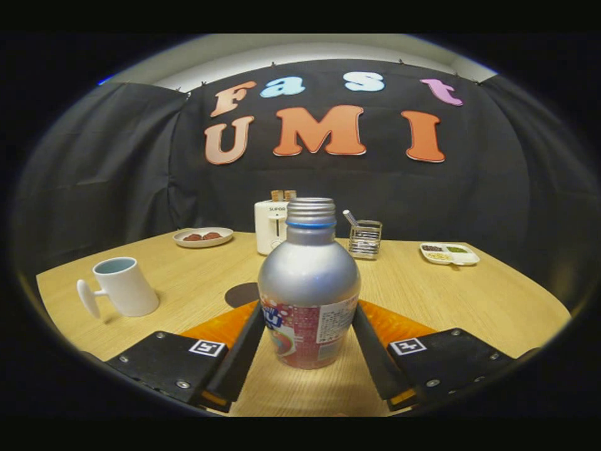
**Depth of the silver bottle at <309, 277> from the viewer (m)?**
Somewhere near 0.105 metres.

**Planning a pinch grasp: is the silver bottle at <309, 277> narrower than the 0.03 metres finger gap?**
No

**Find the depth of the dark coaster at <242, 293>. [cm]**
30.4 centimetres, roughly.

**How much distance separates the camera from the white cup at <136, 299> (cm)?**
Its depth is about 18.3 centimetres.

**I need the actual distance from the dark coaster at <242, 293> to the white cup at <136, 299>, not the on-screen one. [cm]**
Looks like 16.8 centimetres.

